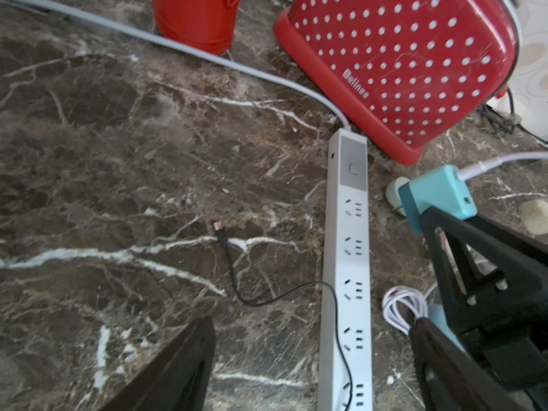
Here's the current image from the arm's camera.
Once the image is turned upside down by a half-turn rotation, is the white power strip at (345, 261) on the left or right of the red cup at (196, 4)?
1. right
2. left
2. left
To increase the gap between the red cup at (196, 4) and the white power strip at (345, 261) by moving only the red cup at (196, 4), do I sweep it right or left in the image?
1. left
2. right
1. left
